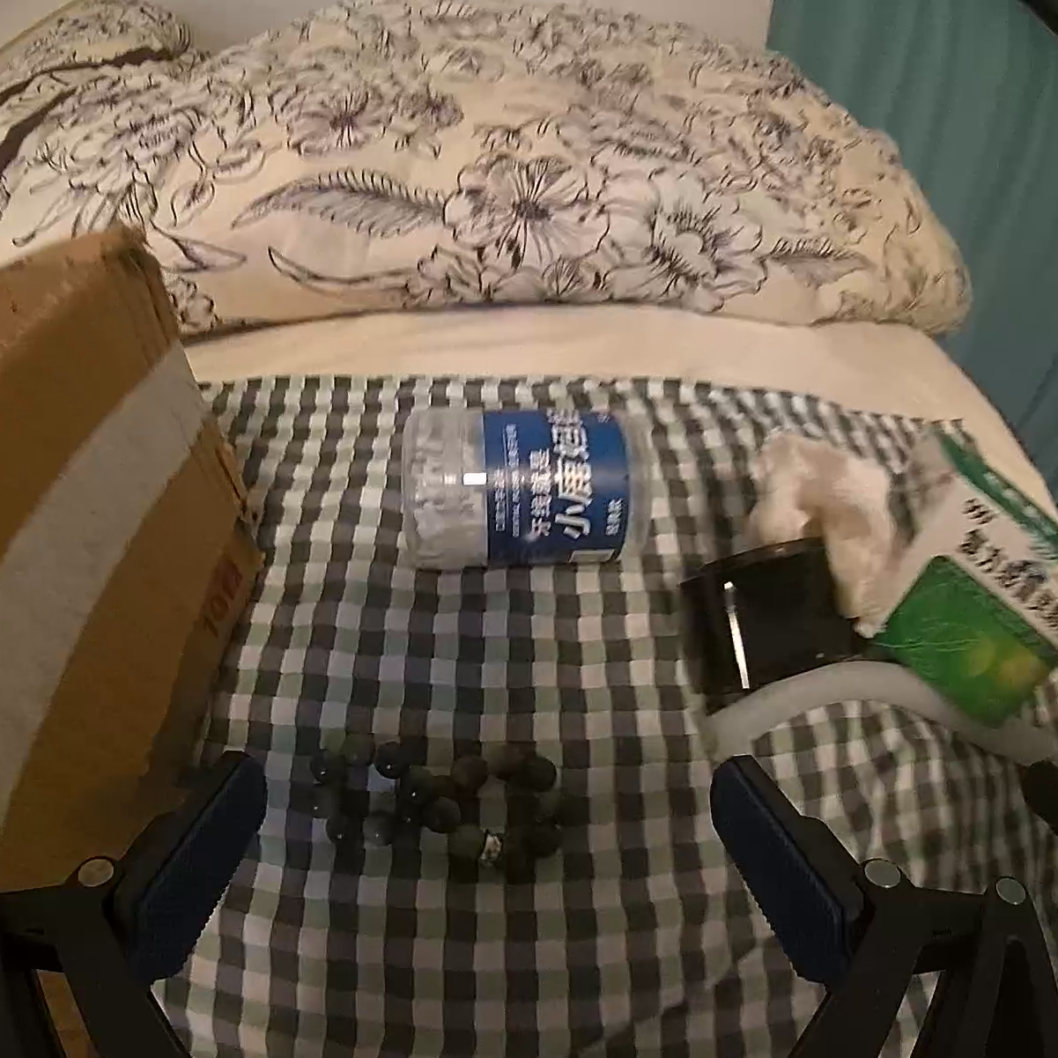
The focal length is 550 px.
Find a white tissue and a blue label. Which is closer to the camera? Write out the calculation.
White tissue: at (824, 491), depth ≈ 15.7 cm
Blue label: at (559, 467), depth ≈ 18.1 cm
Compare the depths: 15.7 < 18.1
Closer to the camera: white tissue
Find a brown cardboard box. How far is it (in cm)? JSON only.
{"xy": [31, 558], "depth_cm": 8.6}
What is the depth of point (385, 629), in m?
0.205
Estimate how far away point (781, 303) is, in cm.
33.0
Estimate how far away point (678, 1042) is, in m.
0.125
